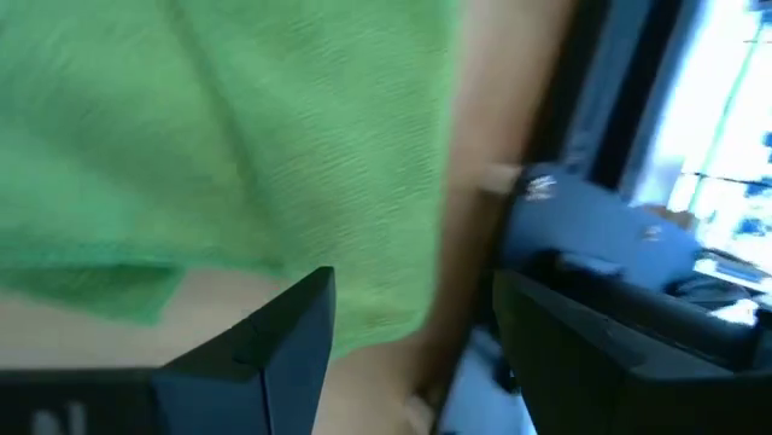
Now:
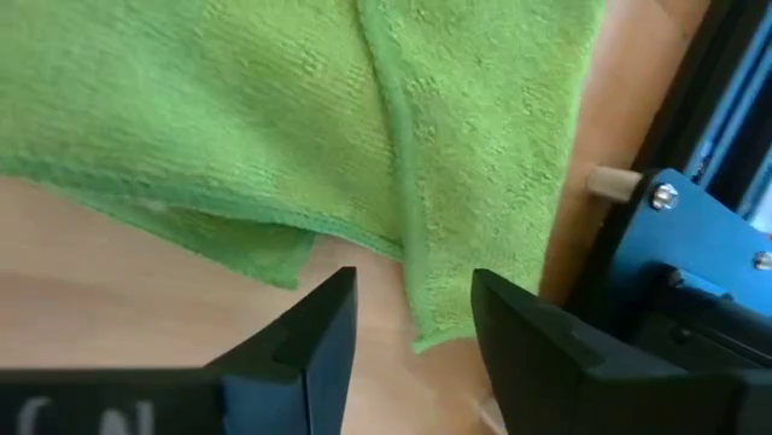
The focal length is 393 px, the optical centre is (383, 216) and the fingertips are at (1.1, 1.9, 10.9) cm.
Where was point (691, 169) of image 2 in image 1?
[565, 159]
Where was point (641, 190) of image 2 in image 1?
[520, 184]
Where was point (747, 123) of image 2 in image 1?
[616, 110]
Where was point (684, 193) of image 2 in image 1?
[562, 182]
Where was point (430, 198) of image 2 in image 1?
[297, 218]
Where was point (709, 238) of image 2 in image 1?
[594, 220]
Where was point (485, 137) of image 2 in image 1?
[347, 152]
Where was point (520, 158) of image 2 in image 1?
[388, 169]
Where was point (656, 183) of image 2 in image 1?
[533, 176]
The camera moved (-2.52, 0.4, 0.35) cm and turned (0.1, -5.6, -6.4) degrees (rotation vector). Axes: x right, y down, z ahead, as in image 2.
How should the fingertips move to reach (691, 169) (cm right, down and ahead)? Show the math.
Match in image 1: (565, 159)
Lens distortion: small
With the camera's turn undone = (565, 159) rotated by (-0.1, 5.6, 6.4) degrees = (620, 181)
Disparity in x = 620 - 691 = -71 px
Pixels from centre = 620 - 383 = 237 px
Depth = (focal length × move right - pixels from centre × move ahead) / disparity = (393 × (-2.52) - 237 × 0.35) / (-71) = (-990.36 - 82.95) / (-71) = -1073.31 / (-71) = 15.1 cm
Right of the camera ≈ 12.0 cm
Down from the camera ≈ -1.8 cm
From the fingertips = (right, down, depth) - fingertips = (12.0, -1.8, 15.1) - (1.1, 1.9, 10.9) = (10.9, -3.7, 4.2) cm
Between the fingers? no
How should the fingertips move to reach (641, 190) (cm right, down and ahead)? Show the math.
Match in image 1: (520, 184)
Lens distortion: small
With the camera's turn undone = (520, 184) rotated by (-0.1, 5.6, 6.4) degrees = (567, 202)
Disparity in x = 567 - 641 = -74 px
Pixels from centre = 567 - 383 = 184 px
Depth = (focal length × move right - pixels from centre × move ahead) / disparity = (393 × (-2.52) - 184 × 0.35) / (-74) = (-990.36 - 64.4) / (-74) = -1054.76 / (-74) = 14.3 cm
Right of the camera = (x - centre x) × depth / focal length = (641 - 383) × 14.3 / 393 = 9.4 cm
Down from the camera = (y - centre y) × depth / focal length = (190 - 216) × 14.3 / 393 = -0.9 cm
From the fingertips = (right, down, depth) - fingertips = (9.4, -0.9, 14.3) - (1.1, 1.9, 10.9) = (8.3, -2.8, 3.4) cm
Between the fingers? no
